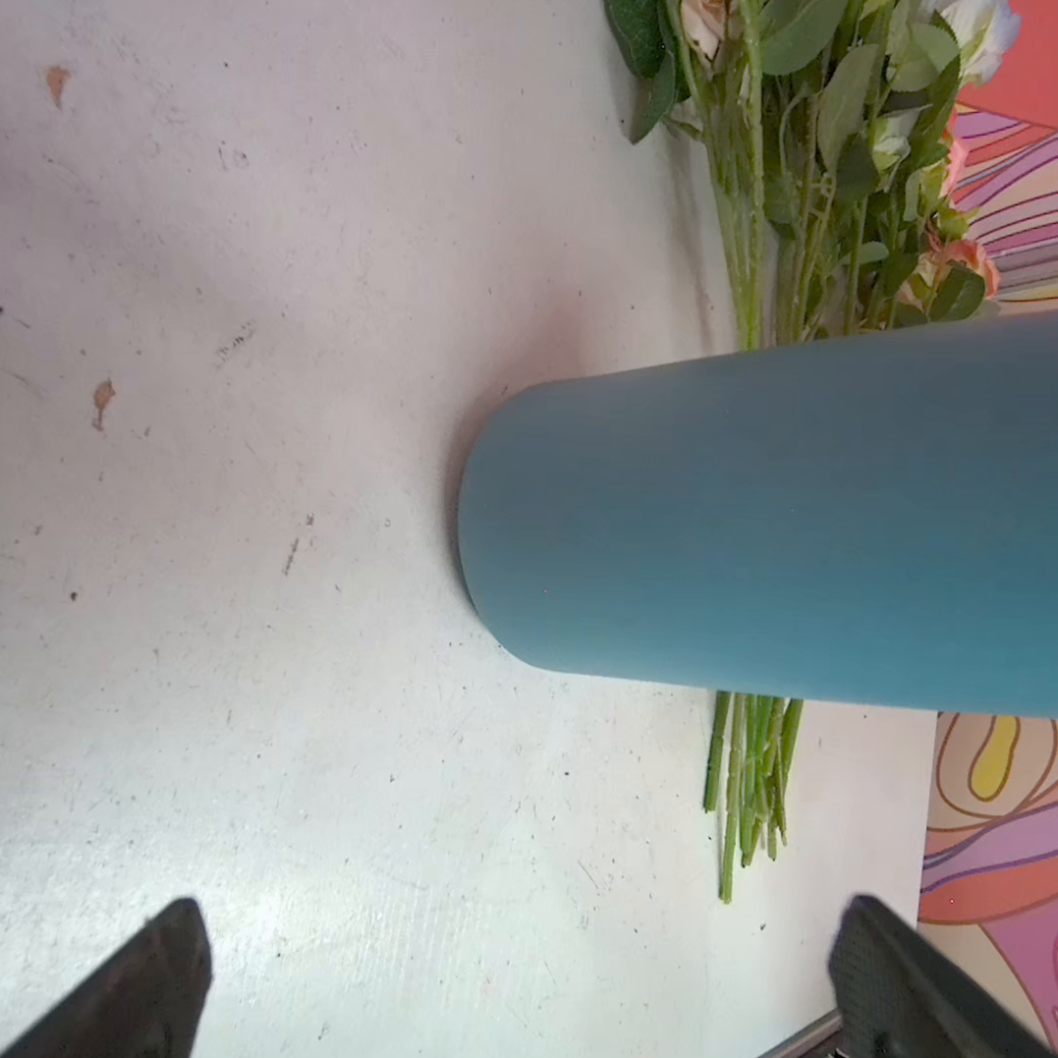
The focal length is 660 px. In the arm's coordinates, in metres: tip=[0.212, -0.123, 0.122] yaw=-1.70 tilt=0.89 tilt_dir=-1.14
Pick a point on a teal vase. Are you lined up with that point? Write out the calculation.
Teal vase: pixel (951, 517)
Spot straight below the gripper: (212, 761)
Offset right in the image ≈ 0.080 m
Offset up in the image ≈ 0.058 m
Image right, in the arm's axes = (cos(yaw), sin(yaw)) = (cos(-1.70), sin(-1.70)) = (-0.129, -0.992)
Image up, in the arm's axes = (-sin(yaw), cos(yaw)) = (0.992, -0.129)
Move = offset right × image right + offset up × image up = 0.080 × (-0.129, -0.992) + 0.058 × (0.992, -0.129) = (0.047, -0.087) m
Target = tip + move = (0.212, -0.123) + (0.047, -0.087) = (0.259, -0.210) m
Length of the move = √(0.047² + (-0.087)²) = 0.099 m
Lined up (within 0.02 m)? 0.099 ≥ 0.02, so no
